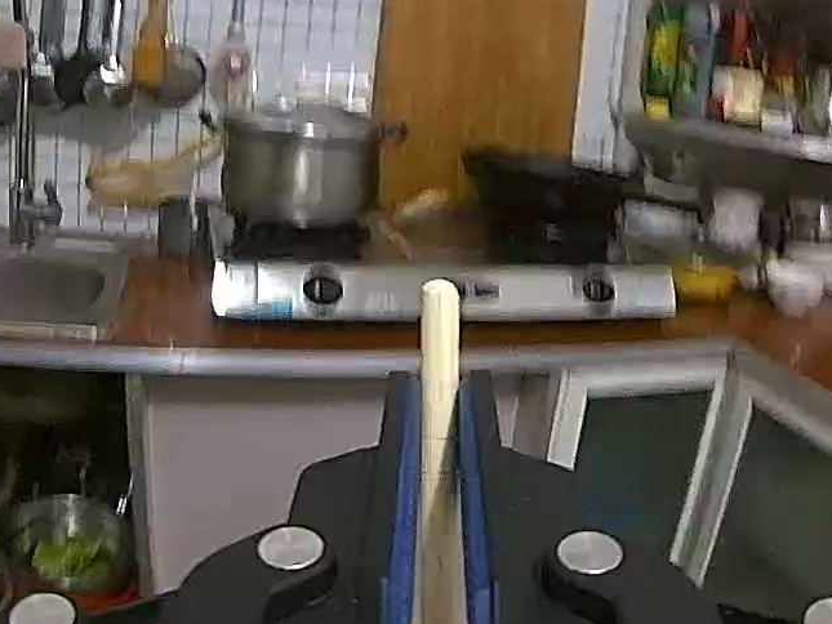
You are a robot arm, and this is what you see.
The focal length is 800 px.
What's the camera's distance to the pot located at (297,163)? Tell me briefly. It's about 1141 mm away.
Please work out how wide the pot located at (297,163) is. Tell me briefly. Best guess: 232 mm.
